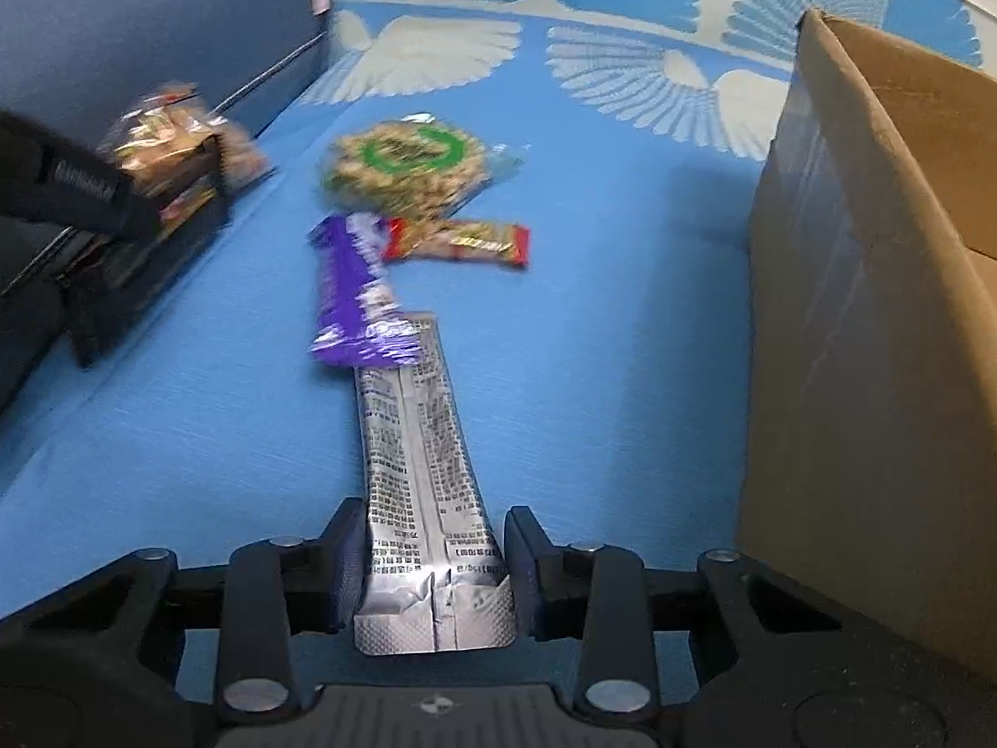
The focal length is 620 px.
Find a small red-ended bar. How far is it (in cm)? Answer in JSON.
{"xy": [458, 241], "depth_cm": 28.3}
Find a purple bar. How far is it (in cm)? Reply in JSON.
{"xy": [355, 291], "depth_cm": 23.3}
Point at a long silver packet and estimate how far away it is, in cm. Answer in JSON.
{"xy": [421, 464], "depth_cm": 15.4}
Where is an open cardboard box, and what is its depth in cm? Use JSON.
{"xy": [882, 332], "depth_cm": 10.8}
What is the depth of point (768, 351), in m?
0.214
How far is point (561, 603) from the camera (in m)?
0.092
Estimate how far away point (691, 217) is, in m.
0.317
